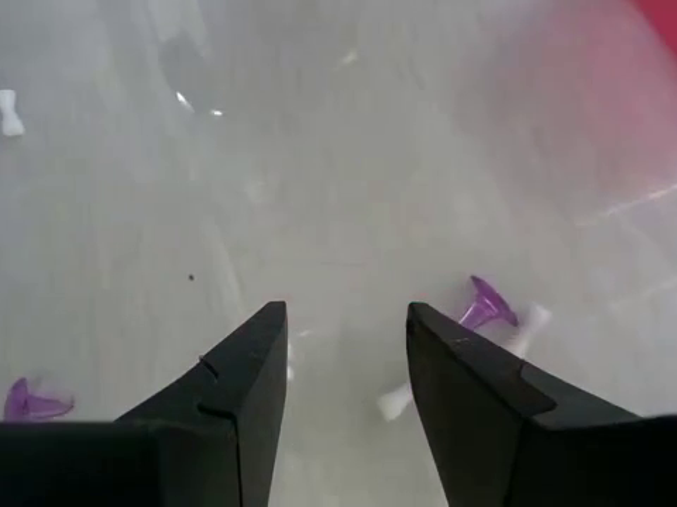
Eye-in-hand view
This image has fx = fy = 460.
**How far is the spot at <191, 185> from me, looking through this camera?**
19.8 centimeters.

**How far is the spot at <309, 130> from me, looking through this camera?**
20.2 centimeters.

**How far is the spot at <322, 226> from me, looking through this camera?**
19.2 centimeters.

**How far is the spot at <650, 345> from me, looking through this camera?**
17.6 centimeters.

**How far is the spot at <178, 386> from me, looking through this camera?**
6.6 centimeters.

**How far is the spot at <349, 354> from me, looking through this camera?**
17.9 centimeters.

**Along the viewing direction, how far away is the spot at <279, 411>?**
9.5 centimeters.

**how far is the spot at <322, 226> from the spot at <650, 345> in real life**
13.2 centimeters.

